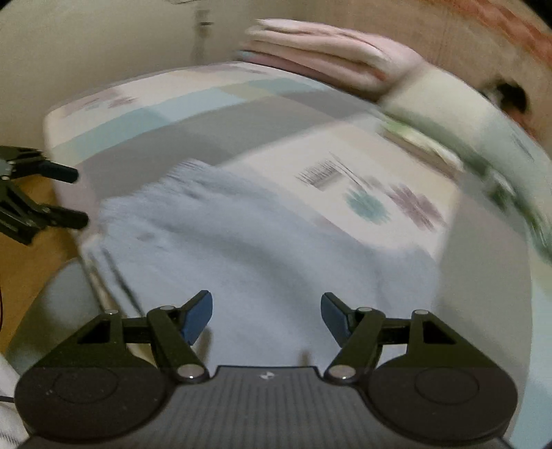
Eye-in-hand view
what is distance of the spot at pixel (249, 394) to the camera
4.8 centimeters.
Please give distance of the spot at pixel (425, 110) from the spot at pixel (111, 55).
176.5 centimeters.
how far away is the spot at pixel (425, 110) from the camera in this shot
64.1 centimeters.
